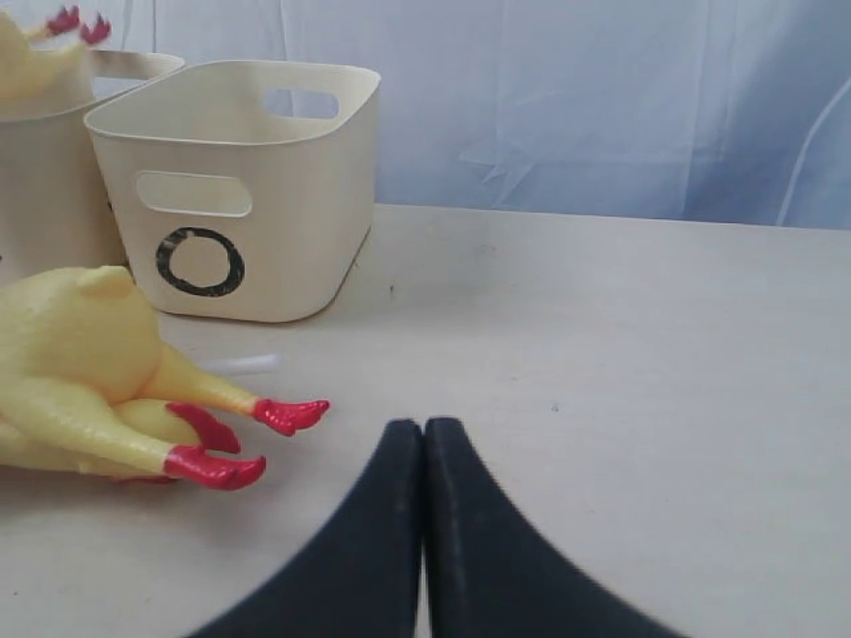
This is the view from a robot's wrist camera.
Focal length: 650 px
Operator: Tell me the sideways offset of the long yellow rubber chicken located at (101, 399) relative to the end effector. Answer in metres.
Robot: 0.152 left
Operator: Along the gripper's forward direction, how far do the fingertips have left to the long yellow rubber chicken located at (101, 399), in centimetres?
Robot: 17.9
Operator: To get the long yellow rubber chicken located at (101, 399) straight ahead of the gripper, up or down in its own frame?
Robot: down
